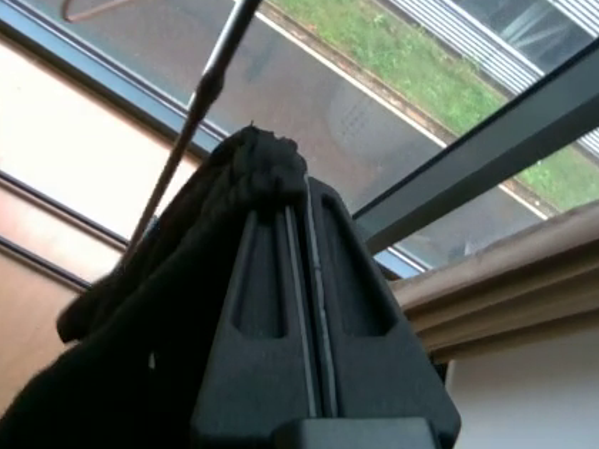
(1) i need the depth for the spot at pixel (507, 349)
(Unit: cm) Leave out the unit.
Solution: 137
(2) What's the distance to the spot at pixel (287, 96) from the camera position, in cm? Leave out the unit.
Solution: 133
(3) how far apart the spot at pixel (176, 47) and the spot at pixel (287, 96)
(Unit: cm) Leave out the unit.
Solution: 36
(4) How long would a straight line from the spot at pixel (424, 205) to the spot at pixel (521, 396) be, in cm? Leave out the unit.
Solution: 56
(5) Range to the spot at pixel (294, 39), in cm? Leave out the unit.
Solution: 116
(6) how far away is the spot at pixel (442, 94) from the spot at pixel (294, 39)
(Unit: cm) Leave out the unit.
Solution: 39
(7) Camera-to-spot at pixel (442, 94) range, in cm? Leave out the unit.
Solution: 116
